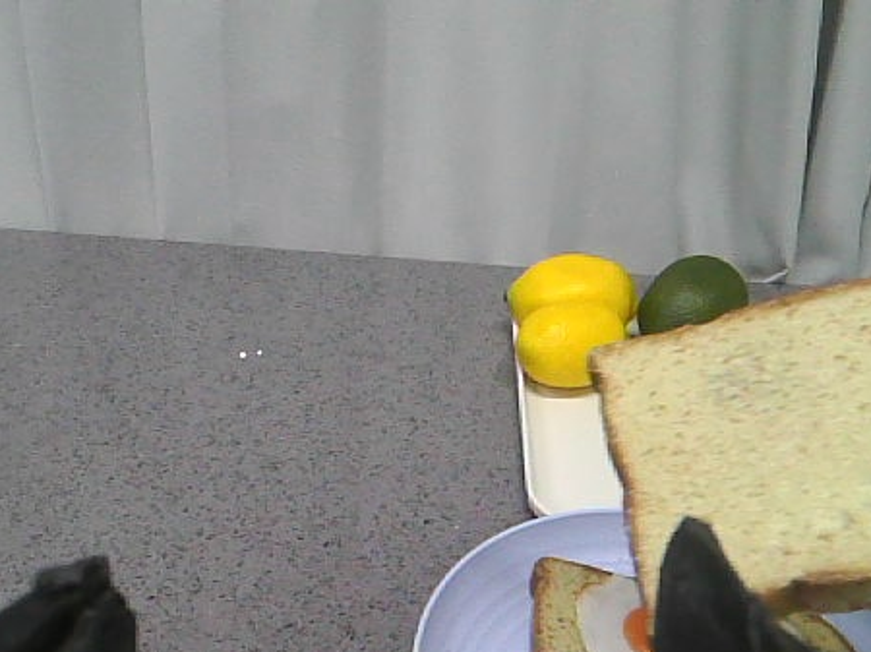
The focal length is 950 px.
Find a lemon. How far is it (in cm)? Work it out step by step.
Pixel: (558, 337)
Edges: (570, 302), (570, 387)
Span in pixels = 387 − 302 = 85 px
Real span ≈ 5.5 cm
Depth = focal length × real span ÷ span in pixels = 950 × 5.5 ÷ 85 = 61.5 cm
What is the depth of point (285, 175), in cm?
75.8
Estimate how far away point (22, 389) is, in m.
0.593
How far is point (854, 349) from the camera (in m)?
0.278
